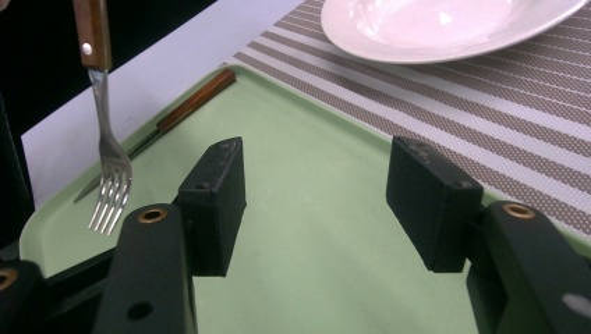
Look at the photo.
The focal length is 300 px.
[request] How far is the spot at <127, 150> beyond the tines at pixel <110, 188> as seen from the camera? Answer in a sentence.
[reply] The gap is 2.9 in.
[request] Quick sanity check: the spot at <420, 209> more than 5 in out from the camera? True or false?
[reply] false
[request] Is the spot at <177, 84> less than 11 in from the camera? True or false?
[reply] false
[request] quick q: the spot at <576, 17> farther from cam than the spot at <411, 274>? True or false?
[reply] true
